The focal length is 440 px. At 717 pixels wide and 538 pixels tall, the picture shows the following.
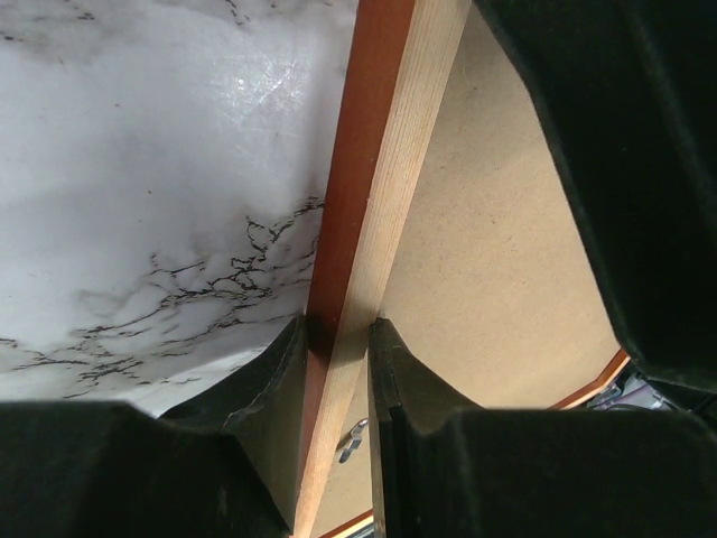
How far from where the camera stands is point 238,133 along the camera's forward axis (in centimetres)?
9.9

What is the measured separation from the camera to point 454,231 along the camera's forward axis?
0.145 meters

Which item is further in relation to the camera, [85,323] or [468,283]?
[468,283]

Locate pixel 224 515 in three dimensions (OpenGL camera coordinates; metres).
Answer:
(-0.020, -0.034, -0.062)

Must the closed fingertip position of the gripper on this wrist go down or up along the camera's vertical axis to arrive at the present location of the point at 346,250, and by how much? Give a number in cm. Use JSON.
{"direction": "up", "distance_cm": 2.5}

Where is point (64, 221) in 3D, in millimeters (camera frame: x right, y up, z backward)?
(-62, 11, -90)

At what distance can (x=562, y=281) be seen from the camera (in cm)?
22.2

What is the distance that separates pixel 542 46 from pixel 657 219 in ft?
0.104

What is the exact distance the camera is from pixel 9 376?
0.106 metres

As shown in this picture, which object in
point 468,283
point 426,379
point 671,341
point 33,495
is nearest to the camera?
point 33,495

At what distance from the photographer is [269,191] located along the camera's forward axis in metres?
0.112

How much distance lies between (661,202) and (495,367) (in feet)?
0.644

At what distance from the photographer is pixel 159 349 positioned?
0.410ft

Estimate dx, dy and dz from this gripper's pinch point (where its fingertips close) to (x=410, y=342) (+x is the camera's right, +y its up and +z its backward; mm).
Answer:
(26, -9, -27)

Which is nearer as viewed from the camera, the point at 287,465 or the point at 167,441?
the point at 167,441

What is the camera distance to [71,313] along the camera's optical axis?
10.4cm

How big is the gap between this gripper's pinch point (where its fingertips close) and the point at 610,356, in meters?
0.322

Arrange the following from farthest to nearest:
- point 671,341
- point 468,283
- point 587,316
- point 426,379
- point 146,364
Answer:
point 587,316
point 468,283
point 146,364
point 426,379
point 671,341

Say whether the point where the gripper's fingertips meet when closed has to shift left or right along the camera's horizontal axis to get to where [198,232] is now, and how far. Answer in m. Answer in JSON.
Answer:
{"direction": "left", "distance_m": 0.034}

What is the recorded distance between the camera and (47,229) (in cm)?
9.0

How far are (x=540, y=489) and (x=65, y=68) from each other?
0.093 meters

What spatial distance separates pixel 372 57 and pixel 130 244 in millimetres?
69

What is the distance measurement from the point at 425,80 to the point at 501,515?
86mm

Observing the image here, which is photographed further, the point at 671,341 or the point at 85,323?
the point at 85,323

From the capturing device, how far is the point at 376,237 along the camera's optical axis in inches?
4.53

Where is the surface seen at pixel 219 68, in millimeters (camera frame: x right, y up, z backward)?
(-29, 41, -88)
